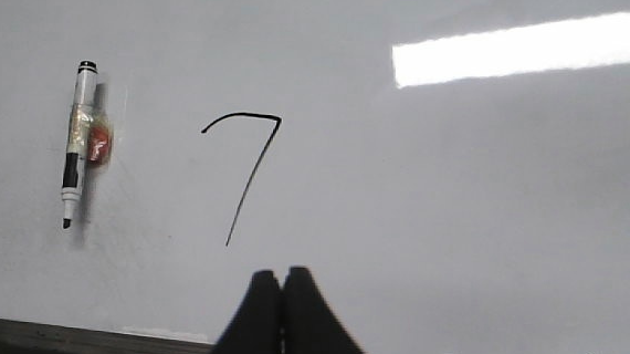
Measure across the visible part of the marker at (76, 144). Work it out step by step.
True size ≈ 13.7 cm
Edges: (66, 228), (88, 60)
Size in the image = √((88 - 66)² + (228 - 60)²) = 169 px
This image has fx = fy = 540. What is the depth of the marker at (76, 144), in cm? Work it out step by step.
Depth = focal length · true size / size in the image = 540 · 13.7 / 169 = 43.8 cm
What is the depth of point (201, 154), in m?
0.403
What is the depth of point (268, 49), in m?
0.409
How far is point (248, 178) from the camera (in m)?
0.381
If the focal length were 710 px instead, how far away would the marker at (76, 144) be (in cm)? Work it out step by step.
Depth = focal length · true size / size in the image = 710 · 13.7 / 169 = 57.6 cm
